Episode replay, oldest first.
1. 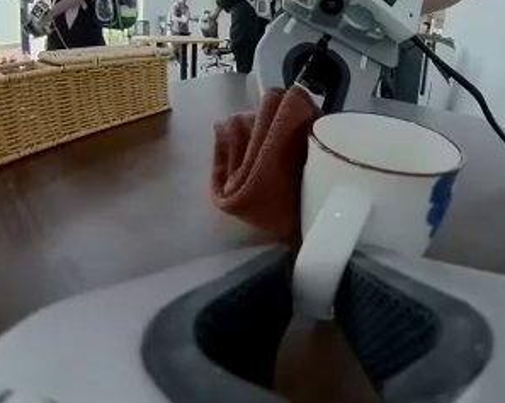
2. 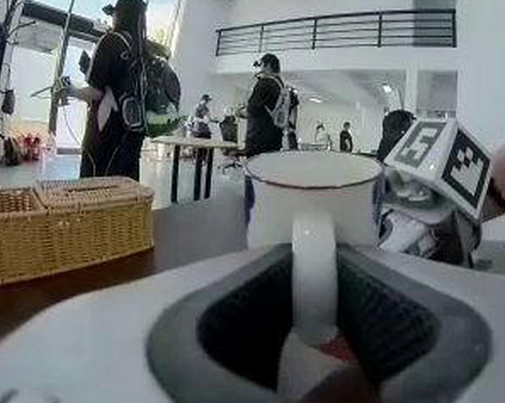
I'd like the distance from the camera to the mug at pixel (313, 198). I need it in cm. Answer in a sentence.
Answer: From the lens, the mug at pixel (313, 198) is about 10.5 cm away.
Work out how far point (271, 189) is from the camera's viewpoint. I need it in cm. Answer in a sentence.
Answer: Judging by eye, point (271, 189) is 11.0 cm from the camera.
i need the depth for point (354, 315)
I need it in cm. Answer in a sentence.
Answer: Relative to the camera, point (354, 315) sits at a depth of 9.3 cm.
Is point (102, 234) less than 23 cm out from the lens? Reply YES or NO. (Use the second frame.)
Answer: NO
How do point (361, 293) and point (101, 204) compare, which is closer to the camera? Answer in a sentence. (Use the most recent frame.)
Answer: Checking point (361, 293) against point (101, 204), the one with less depth is point (361, 293).
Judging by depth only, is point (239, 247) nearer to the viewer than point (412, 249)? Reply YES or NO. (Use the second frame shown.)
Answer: NO
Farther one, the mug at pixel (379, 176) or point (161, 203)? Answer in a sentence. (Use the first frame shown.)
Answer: Of the two, the mug at pixel (379, 176) and point (161, 203), the farther is point (161, 203).
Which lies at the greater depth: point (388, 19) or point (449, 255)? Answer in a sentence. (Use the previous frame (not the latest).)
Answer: For point (388, 19) versus point (449, 255), the deeper object is point (449, 255).
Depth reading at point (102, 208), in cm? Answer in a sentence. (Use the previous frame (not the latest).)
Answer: From the lens, point (102, 208) is about 21.2 cm away.
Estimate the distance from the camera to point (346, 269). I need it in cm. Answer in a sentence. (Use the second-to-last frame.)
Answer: The depth of point (346, 269) is 9.5 cm.
